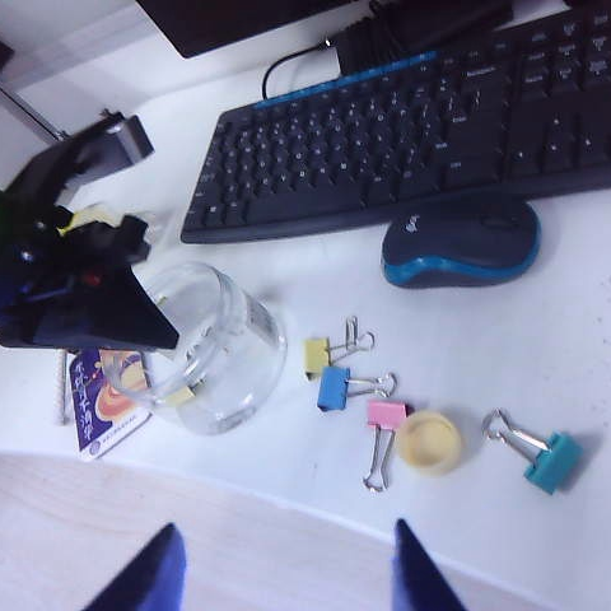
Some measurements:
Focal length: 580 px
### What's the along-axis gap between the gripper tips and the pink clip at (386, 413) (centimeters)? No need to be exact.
About 18 cm, forward only.

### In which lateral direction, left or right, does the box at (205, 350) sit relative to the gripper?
Left, judging by the image.

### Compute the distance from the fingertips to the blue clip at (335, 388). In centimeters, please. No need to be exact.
Something like 26 cm.

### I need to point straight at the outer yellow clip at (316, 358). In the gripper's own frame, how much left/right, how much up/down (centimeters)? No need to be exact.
Move 2 cm left and 14 cm down.

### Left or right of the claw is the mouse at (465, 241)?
The mouse at (465, 241)? right.

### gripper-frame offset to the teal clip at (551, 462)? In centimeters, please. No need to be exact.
The gripper should go 10 cm right, 12 cm down and 12 cm forward.

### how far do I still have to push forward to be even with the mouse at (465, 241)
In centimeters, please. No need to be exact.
24 cm.

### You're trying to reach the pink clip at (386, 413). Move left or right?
Right, that's it.

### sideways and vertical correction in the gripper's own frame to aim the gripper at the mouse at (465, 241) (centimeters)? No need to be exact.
In gripper coordinates, pointing the fingers straight at the mouse at (465, 241) calls for a shift of 7 cm right and 6 cm down.

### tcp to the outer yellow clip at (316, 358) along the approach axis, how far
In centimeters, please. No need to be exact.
Still 24 cm.

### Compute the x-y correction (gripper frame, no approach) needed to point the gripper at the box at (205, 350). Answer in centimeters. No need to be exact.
In gripper coordinates, pointing the fingers straight at the box at (205, 350) calls for a shift of 8 cm left and 13 cm down.

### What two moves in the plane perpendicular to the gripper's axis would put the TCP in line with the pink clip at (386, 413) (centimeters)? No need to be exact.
The in-plane displacement from the gripper axis to the pink clip at (386, 413) amounts to 3 cm right and 14 cm down.

